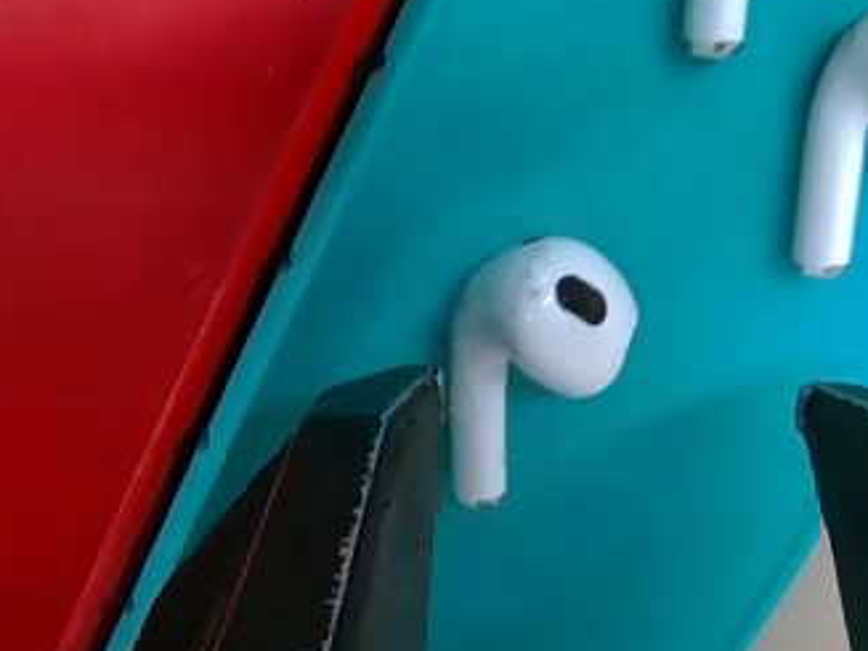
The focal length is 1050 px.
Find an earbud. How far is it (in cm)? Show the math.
Position in the image: (526, 344)
Endpoints: (452, 423), (608, 260)
Size in pixels = sqrt((608 - 452)**2 + (423 - 260)**2) = 226 px
True size ~ 2.3 cm
Distance = focal length * true size / size in pixels = 1050 * 2.3 / 226 = 10.7 cm
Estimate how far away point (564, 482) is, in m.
0.11
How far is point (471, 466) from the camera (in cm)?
10.7
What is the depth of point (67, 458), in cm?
10.7
